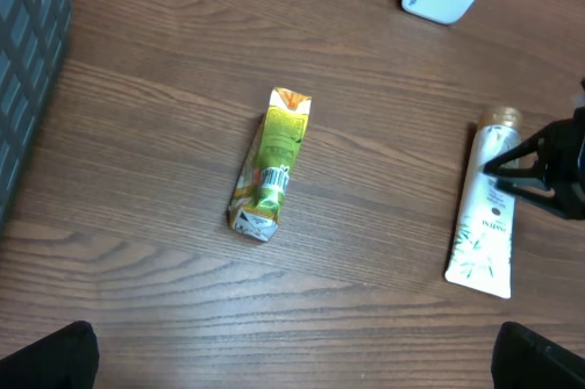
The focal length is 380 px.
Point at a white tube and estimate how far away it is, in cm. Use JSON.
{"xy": [479, 267], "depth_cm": 38.9}
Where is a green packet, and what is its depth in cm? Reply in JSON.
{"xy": [255, 209], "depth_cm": 31.0}
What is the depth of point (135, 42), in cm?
38.3
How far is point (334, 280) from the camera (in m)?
0.363
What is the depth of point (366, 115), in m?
0.434
